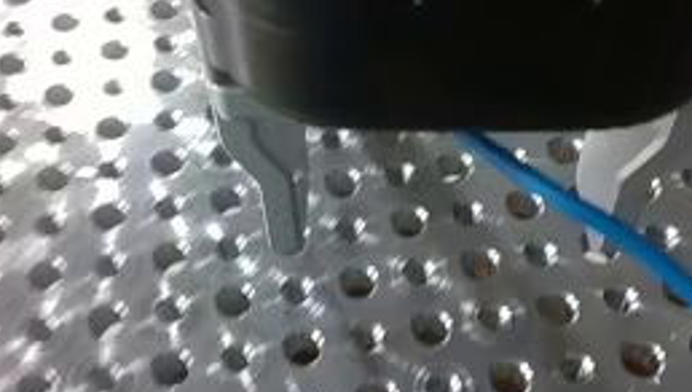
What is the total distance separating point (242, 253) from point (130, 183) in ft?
0.121

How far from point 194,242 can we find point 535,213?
0.082 m

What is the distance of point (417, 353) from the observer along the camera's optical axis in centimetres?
17.5

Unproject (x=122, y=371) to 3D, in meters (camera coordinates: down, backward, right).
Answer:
(0.038, -0.179, -0.048)

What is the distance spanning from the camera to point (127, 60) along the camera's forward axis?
9.13 inches

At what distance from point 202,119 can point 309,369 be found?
0.252ft

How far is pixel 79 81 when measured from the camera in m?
0.228

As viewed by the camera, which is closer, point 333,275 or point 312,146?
point 333,275

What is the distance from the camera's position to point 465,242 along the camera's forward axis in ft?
0.621

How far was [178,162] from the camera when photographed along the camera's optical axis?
0.689 ft

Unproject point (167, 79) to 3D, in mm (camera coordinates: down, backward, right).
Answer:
(-32, -227, -49)

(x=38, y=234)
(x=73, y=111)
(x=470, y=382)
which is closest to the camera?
(x=470, y=382)

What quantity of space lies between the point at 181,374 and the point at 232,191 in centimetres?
4.8

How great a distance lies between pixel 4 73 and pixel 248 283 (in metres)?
0.100

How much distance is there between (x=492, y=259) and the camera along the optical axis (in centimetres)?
18.7

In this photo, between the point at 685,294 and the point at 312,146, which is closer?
the point at 685,294

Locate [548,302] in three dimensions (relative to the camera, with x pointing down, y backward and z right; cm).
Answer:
(2.4, -18.0, 4.5)

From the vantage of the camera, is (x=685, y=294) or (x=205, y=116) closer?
(x=685, y=294)

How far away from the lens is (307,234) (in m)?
0.194

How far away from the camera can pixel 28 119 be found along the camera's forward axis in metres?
0.222

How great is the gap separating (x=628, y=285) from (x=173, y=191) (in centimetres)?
11.1

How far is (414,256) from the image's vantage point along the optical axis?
0.188 meters

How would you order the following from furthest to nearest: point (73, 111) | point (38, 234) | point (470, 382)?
point (73, 111) → point (38, 234) → point (470, 382)
